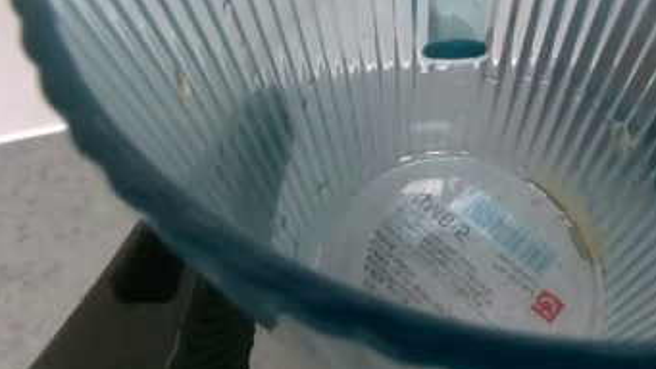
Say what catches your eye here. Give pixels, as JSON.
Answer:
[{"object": "cup", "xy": [503, 162]}]

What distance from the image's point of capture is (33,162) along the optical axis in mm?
374

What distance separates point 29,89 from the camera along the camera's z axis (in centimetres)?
35.7

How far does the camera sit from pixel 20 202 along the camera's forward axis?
36.0cm

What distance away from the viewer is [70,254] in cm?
33.8

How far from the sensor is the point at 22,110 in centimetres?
36.8
